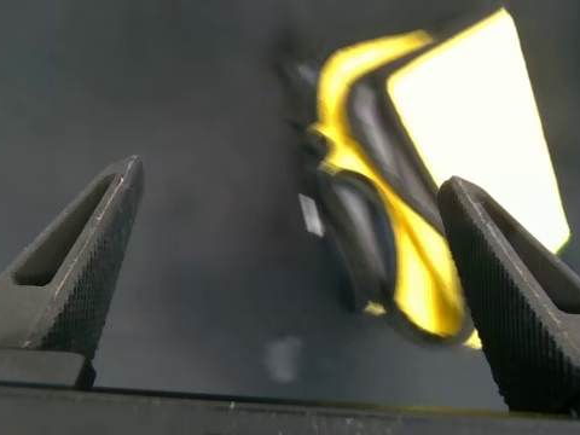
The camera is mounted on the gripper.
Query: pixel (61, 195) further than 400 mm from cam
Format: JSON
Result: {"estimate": false}
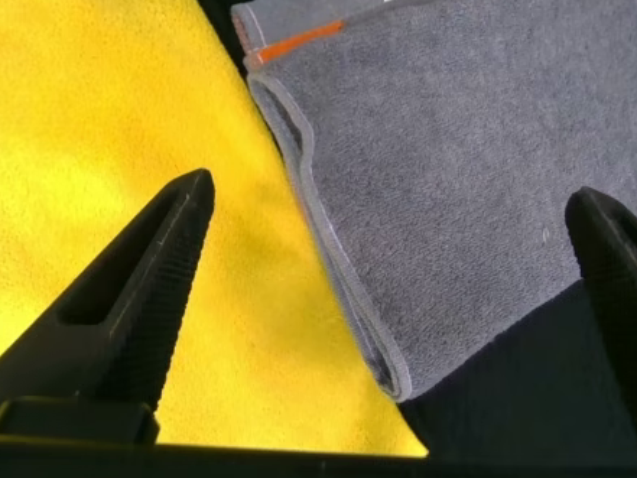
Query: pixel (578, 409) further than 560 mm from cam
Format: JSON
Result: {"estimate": false}
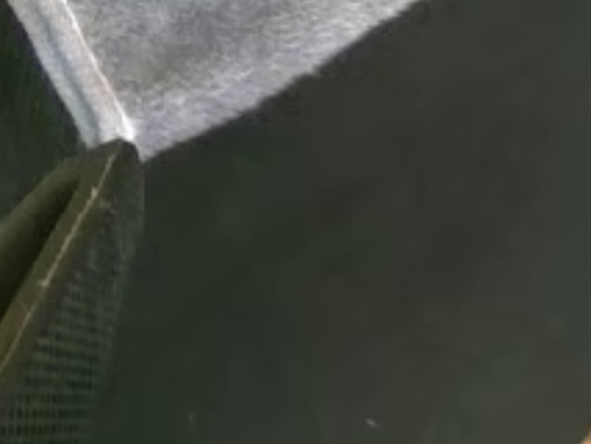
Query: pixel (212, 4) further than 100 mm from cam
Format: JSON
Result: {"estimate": true}
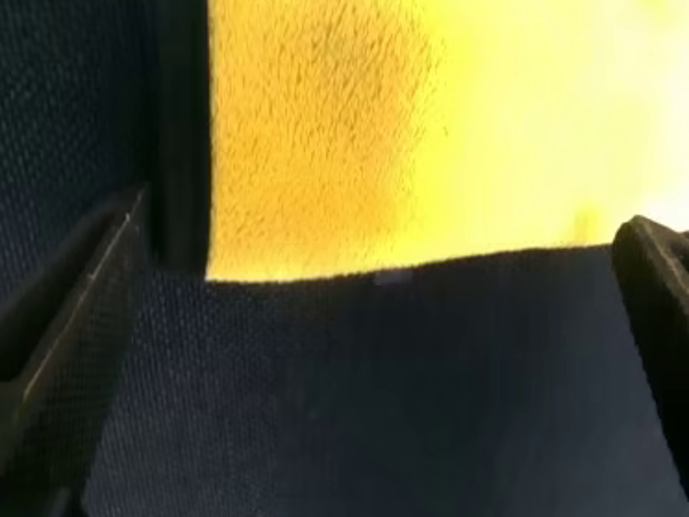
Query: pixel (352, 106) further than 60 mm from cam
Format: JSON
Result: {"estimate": true}
